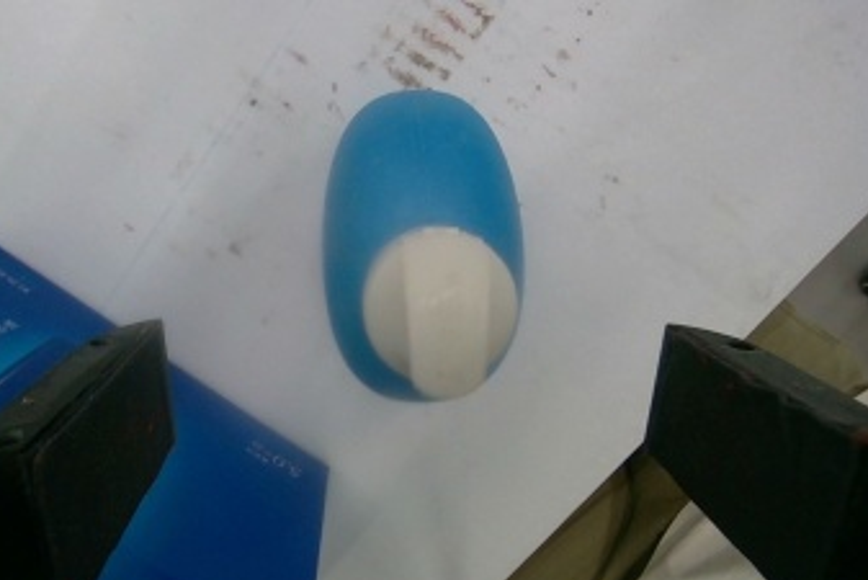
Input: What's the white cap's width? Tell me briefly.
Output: The width of the white cap is 0.032 meters.
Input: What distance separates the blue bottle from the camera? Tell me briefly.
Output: Measured from the camera, the blue bottle is 0.119 meters away.
